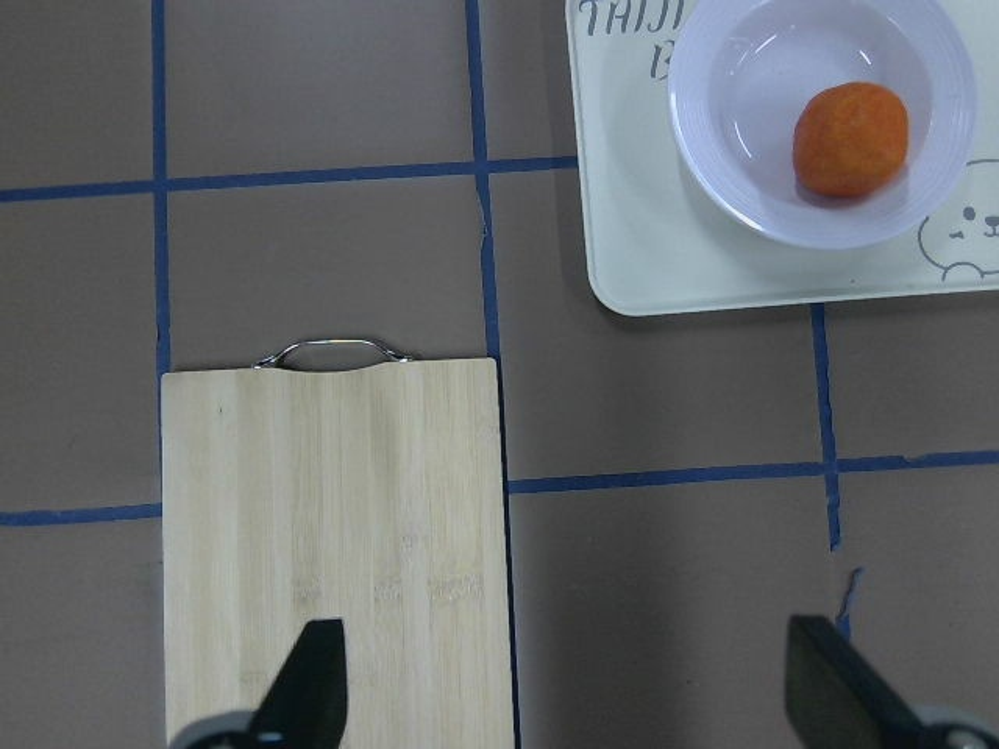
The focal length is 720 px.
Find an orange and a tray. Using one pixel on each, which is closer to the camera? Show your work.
Orange: at (851, 131), depth ≈ 47.2 cm
Tray: at (664, 250), depth ≈ 53.4 cm
Depths: 47.2 < 53.4
Answer: orange
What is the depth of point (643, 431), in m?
0.528
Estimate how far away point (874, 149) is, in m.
0.472
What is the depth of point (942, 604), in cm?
51.5
